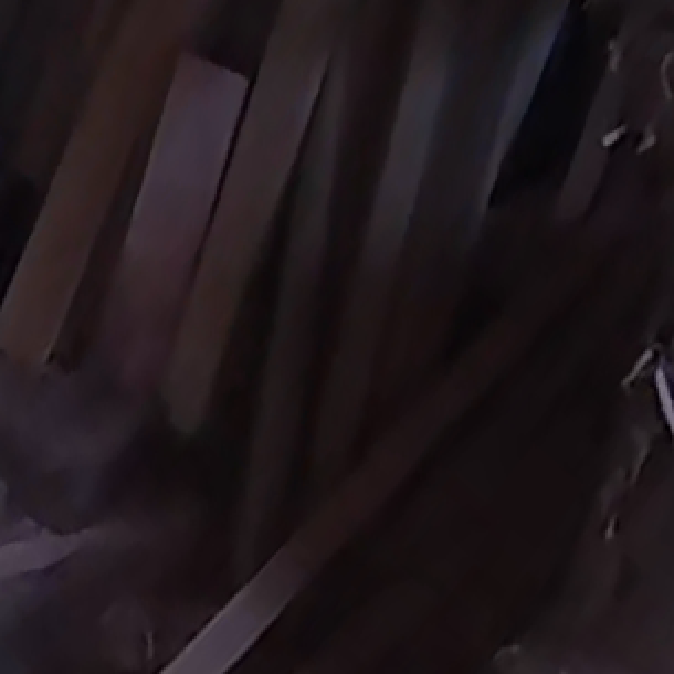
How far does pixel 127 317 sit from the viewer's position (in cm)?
107.1

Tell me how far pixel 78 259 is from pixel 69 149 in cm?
9.2

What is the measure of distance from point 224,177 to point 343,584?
0.326m

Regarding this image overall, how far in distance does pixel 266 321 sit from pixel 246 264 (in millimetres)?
48

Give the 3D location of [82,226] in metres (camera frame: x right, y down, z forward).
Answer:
(-0.202, -0.088, 1.073)

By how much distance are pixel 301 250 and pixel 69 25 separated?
304 millimetres

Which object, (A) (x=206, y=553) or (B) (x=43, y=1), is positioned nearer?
(A) (x=206, y=553)

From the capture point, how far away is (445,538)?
0.928m

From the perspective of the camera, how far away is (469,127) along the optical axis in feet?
3.204

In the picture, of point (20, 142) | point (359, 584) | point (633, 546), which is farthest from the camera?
point (20, 142)

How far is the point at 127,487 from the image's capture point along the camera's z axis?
3.483 feet

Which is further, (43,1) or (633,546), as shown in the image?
(43,1)

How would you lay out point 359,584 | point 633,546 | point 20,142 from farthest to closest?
point 20,142
point 359,584
point 633,546

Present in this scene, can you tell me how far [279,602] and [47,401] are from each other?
29.2 cm

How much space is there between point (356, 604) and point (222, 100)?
39.4 centimetres

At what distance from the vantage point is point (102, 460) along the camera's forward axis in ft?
3.527

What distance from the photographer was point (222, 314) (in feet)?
3.528

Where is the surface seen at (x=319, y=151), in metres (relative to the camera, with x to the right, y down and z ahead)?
(-0.013, -0.142, 1.042)

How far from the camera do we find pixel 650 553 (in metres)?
0.660

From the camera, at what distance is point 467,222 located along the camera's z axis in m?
0.996

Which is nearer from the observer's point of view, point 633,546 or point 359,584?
point 633,546

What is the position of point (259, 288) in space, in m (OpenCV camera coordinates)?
(-0.061, -0.038, 1.067)

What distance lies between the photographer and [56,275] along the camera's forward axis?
3.580ft
